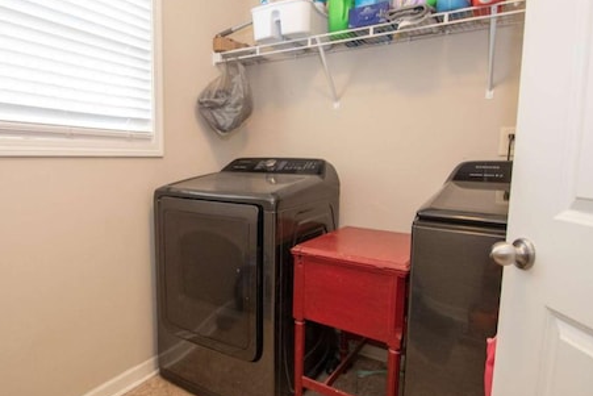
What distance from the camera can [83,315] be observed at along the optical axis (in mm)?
1455

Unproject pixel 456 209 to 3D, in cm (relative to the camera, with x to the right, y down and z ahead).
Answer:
(46, 3, 111)

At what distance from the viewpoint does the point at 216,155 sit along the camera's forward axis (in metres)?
2.15

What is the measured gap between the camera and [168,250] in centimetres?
165

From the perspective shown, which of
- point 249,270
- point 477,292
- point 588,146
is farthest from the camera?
point 249,270

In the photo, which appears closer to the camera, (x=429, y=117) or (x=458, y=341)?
(x=458, y=341)

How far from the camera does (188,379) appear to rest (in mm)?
1687

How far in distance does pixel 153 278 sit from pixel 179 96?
985 mm

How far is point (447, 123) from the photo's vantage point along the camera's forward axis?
1790 millimetres

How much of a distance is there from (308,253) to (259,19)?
118 cm

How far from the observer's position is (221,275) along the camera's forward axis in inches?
59.9

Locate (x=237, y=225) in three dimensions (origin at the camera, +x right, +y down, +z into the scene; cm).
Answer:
(-26, 12, 146)

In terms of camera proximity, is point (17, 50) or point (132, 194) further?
point (132, 194)

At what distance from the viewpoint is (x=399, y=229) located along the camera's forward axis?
6.39 ft

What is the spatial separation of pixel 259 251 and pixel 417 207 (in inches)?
35.8

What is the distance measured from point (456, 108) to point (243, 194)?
110 centimetres

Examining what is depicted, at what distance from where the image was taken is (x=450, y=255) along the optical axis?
1085 mm

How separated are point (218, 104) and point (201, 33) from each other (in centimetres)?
43

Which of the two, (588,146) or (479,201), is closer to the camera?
(588,146)

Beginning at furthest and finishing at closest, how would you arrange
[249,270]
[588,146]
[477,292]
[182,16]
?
[182,16] > [249,270] > [477,292] > [588,146]

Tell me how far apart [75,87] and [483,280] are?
5.31 feet

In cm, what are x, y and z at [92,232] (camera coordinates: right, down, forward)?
(-91, 15, 146)

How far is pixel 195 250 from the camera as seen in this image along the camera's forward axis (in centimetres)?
159
